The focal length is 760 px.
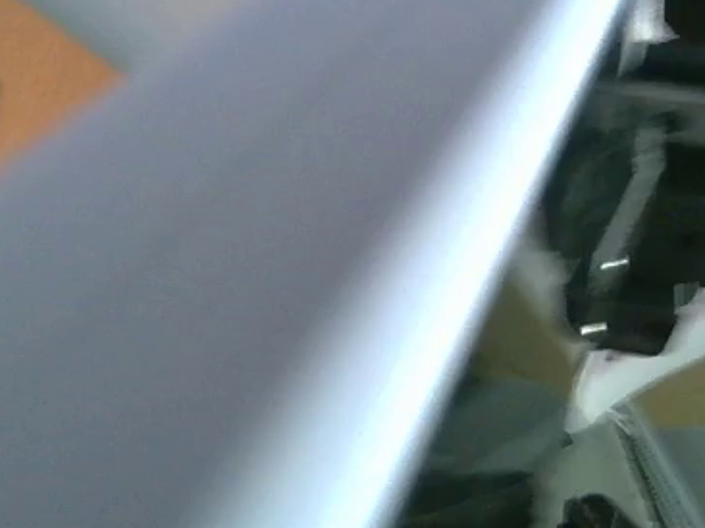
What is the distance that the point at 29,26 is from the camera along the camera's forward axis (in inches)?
20.96

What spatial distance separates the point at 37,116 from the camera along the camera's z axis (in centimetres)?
48.3

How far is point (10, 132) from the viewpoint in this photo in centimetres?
45.7

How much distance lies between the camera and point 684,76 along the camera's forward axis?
13.3cm

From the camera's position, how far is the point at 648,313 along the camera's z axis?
0.165 meters
